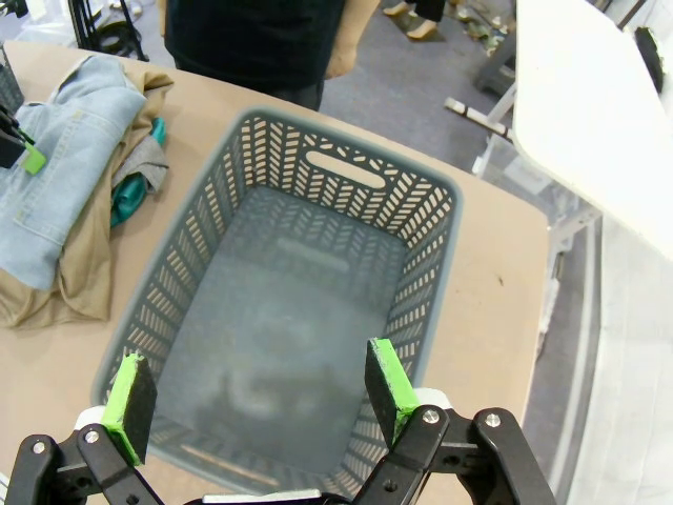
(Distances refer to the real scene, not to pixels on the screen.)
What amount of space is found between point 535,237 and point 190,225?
44.0 centimetres

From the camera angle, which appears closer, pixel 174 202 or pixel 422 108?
pixel 174 202

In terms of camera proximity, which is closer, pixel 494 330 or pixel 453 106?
pixel 494 330

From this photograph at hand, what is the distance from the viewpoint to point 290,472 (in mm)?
313

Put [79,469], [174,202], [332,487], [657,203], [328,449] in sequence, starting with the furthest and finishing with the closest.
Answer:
[657,203]
[174,202]
[328,449]
[332,487]
[79,469]

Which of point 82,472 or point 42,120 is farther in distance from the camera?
point 42,120

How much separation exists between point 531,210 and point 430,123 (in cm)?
134.6

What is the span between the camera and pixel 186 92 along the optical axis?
18.73 inches

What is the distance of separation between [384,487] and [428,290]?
0.832 ft

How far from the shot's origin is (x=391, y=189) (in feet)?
1.222

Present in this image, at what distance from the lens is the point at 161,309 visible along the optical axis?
303 millimetres

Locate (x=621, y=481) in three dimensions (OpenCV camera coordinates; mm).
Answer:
(989, 764, 890)

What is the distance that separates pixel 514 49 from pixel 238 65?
1.673m

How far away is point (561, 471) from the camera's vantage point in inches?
47.15

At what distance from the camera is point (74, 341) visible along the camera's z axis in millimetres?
339

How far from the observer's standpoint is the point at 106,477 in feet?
0.215

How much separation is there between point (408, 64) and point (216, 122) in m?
1.722

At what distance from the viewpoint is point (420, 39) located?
1.966 metres

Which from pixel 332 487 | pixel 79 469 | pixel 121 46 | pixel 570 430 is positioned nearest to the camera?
pixel 79 469

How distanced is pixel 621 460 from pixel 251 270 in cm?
141.6

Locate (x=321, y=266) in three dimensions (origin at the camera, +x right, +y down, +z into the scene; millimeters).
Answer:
(-17, 6, 416)

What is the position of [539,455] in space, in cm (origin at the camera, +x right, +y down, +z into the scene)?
(80.1, 76.5, 122.4)

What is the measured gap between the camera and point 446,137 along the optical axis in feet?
5.553
